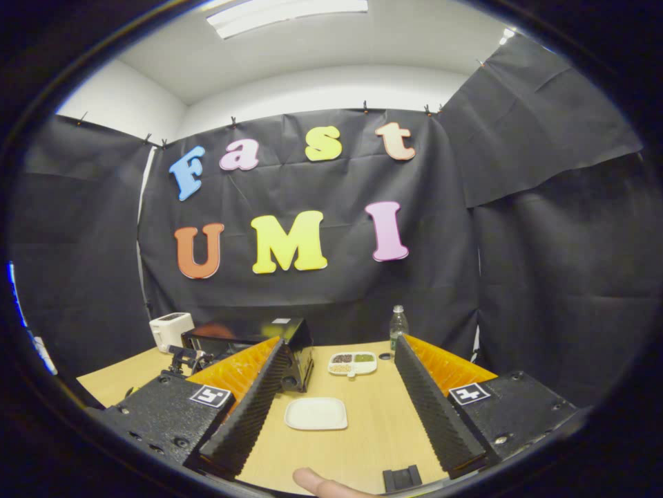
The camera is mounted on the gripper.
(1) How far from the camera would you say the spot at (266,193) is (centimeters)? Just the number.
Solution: 103.4
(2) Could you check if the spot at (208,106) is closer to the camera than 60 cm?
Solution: no
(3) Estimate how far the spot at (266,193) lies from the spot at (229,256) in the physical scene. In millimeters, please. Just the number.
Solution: 395
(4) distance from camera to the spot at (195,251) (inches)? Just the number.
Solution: 39.6
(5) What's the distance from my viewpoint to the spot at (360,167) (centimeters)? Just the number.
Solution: 102.8
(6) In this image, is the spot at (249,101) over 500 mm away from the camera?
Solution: yes
